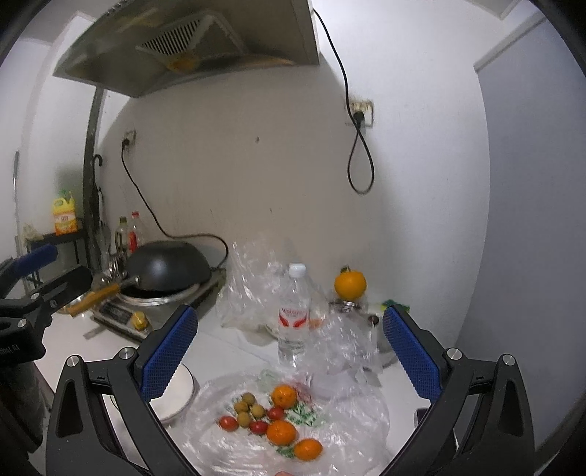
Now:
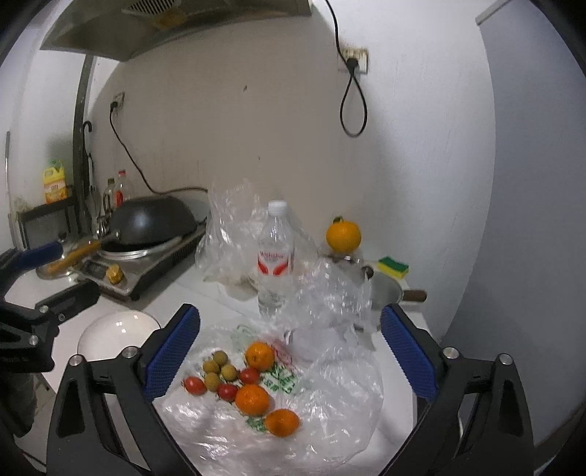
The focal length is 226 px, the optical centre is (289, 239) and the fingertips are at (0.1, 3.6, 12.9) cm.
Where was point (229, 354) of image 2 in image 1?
[255, 395]
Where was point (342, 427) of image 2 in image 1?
[357, 450]
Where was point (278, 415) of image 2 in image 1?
[303, 443]
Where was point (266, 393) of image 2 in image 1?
[293, 426]
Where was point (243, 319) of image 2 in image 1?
[267, 366]
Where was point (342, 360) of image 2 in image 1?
[354, 397]
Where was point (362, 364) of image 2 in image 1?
[371, 399]
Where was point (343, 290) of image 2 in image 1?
[355, 340]
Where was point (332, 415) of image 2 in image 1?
[348, 441]
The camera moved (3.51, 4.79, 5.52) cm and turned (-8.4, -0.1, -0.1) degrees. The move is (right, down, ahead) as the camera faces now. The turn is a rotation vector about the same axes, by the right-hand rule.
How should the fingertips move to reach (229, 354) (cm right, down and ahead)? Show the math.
Match in image 1: (255, 395)
Lens distortion: noticeable, but triangulation still works here
Corrected for the turn = (255, 395) rotated by (8.4, 0.1, 0.1) degrees = (258, 350)
Shift in x = 258 - 229 = 29 px
Pixels from centre = 258 - 289 = -31 px
Depth = (focal length * move right - pixels from centre * move ahead) / shift = (226 * 3.51 - (-31) * 5.52) / 29 = (793.26 - (-171.12)) / 29 = 964.38 / 29 = 33.3 cm
Right of the camera ~ -10.2 cm
Down from the camera ~ 19.4 cm
Offset = (right, down, depth) - fingertips = (-10.2, 19.4, 33.3) - (0.1, 3.6, 12.9) = (-10.3, 15.8, 20.4) cm
Would closing now pinch that exact spot? no
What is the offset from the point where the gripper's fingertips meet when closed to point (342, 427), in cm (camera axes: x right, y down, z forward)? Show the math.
Match in image 1: (357, 450)
Lens distortion: too large to triangulate
Estimated depth ~ 19.9 cm
Right of the camera ~ 6.5 cm
Down from the camera ~ 23.1 cm
Offset = (right, down, depth) - fingertips = (6.5, 23.1, 19.9) - (0.1, 3.6, 12.9) = (6.4, 19.5, 7.0) cm
Would closing now pinch that exact spot? no
